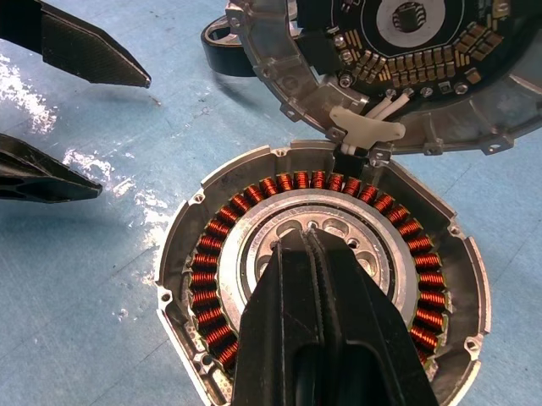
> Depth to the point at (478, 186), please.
0.155 metres
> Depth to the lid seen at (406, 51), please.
0.092 metres
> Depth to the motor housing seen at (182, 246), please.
0.111 metres
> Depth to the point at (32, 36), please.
0.154 metres
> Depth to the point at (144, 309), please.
0.128 metres
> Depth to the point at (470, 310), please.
0.096 metres
